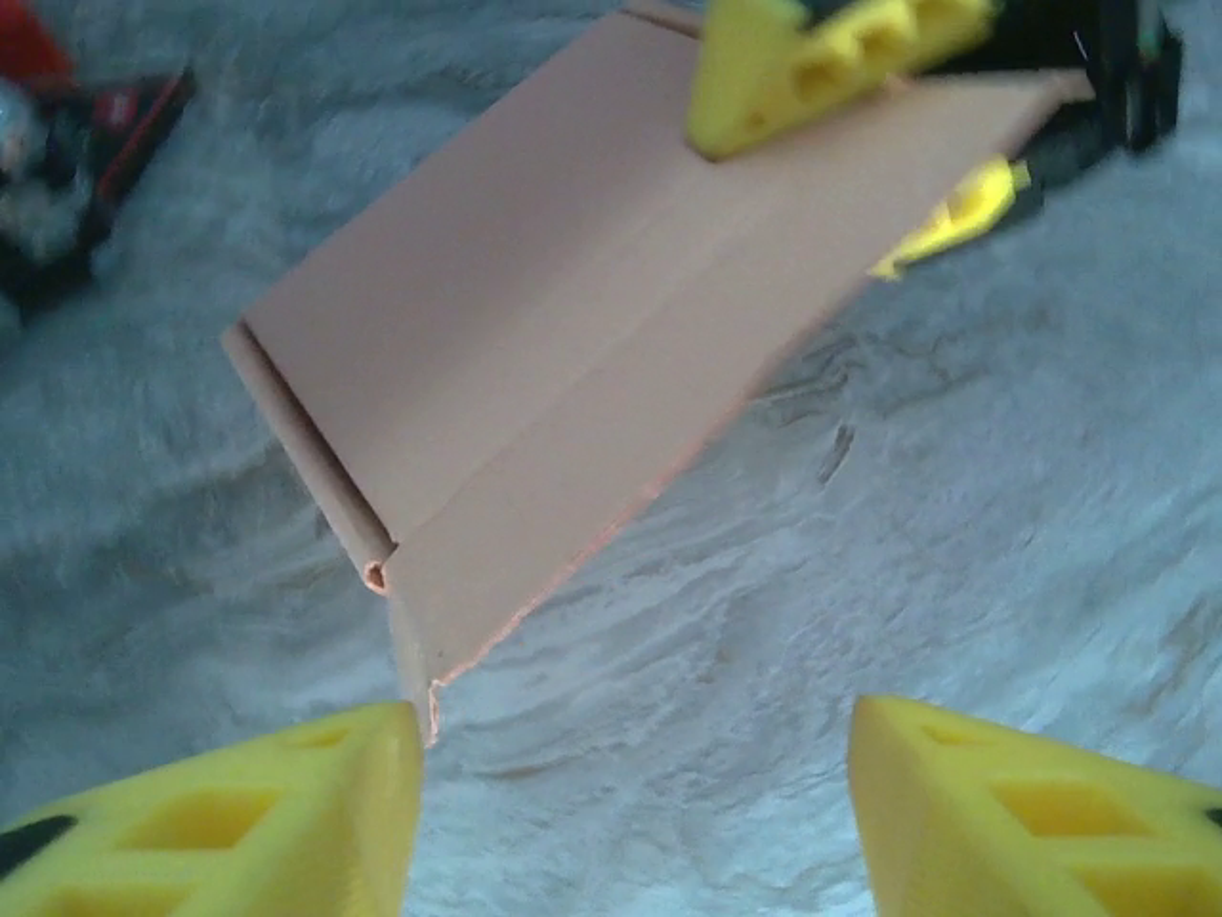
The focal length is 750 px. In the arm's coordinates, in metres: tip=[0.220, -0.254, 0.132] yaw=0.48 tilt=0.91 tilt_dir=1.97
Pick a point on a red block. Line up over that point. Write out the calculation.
Red block: at (41, 56)
Spot straight below the gripper: (588, 787)
Gap right in the picture ≈ -0.201 m
Gap up in the picture ≈ 0.237 m
Picture right, in the arm's axes = (cos(yaw), sin(yaw)) = (cos(0.48), sin(0.48)) = (0.887, 0.462)
Picture up, in the arm's axes = (-sin(yaw), cos(yaw)) = (-0.462, 0.887)
Move = gap right × picture right + gap up × picture up = -0.201 × (0.887, 0.462) + 0.237 × (-0.462, 0.887) = (-0.288, 0.117) m
Goal = tip + move = (0.220, -0.254) + (-0.288, 0.117) = (-0.068, -0.137) m
Length of the move = √((-0.288)² + 0.117²) = 0.311 m
Lined up to begin with (within 0.02 m)? 0.311 ≥ 0.02, so no
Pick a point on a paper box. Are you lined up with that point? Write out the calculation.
Paper box: at (493, 363)
Spot straight below the gripper: (588, 787)
Gap right in the picture ≈ -0.025 m
Gap up in the picture ≈ 0.080 m
Picture right, in the arm's axes = (cos(yaw), sin(yaw)) = (cos(0.48), sin(0.48)) = (0.887, 0.462)
Picture up, in the arm's axes = (-sin(yaw), cos(yaw)) = (-0.462, 0.887)
Move = gap right × picture right + gap up × picture up = -0.025 × (0.887, 0.462) + 0.080 × (-0.462, 0.887) = (-0.059, 0.059) m
Goal = tip + move = (0.220, -0.254) + (-0.059, 0.059) = (0.161, -0.195) m
Length of the move = √((-0.059)² + 0.059²) = 0.083 m
Lined up (within 0.02 m)? 0.083 ≥ 0.02, so no
